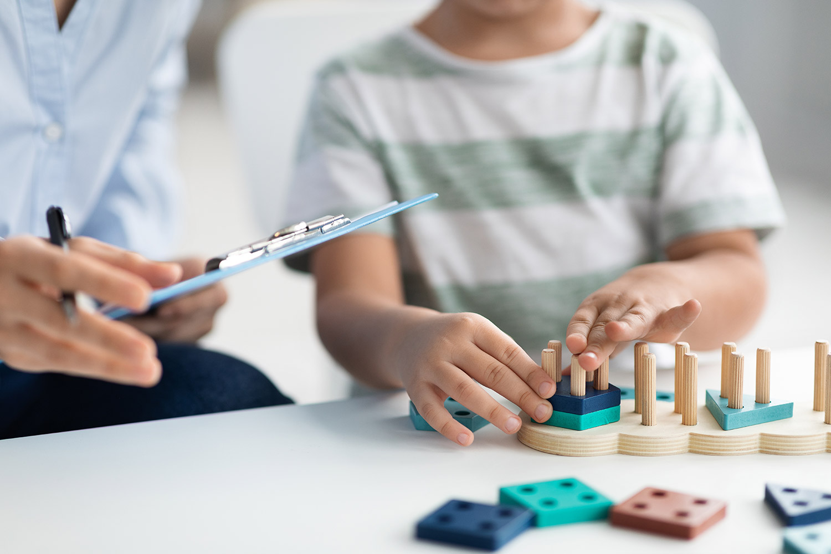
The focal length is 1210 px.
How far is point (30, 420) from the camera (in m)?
1.001
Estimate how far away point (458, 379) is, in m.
0.828
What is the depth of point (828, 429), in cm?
78.3
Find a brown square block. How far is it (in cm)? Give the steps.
Position in the image: (668, 512)
Edge pixels: (609, 511), (724, 514)
Apparent size = sqrt((724 - 609)^2 + (514 - 511)^2) = 115 px
Real size: about 6.4 cm
Depth = focal length * real size / apparent size = 1210 * 6.4 / 115 = 67.3 cm
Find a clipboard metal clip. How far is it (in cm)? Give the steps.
Position in the image: (277, 242)
Edge pixels: (205, 268), (347, 217)
Apparent size = sqrt((347 - 205)^2 + (268 - 217)^2) = 151 px
Real size: about 9.3 cm
Depth = focal length * real size / apparent size = 1210 * 9.3 / 151 = 74.5 cm
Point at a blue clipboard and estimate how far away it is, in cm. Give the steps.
Position in the image: (263, 257)
Edge pixels: (106, 314), (438, 195)
Apparent size = sqrt((438 - 106)^2 + (314 - 195)^2) = 353 px
Real size: about 20.4 cm
Depth = focal length * real size / apparent size = 1210 * 20.4 / 353 = 69.9 cm
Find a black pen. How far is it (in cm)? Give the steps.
Position in the image: (61, 241)
Edge pixels: (55, 206), (73, 324)
Apparent size = sqrt((73 - 55)^2 + (324 - 206)^2) = 119 px
Real size: about 7.0 cm
Depth = focal length * real size / apparent size = 1210 * 7.0 / 119 = 71.2 cm
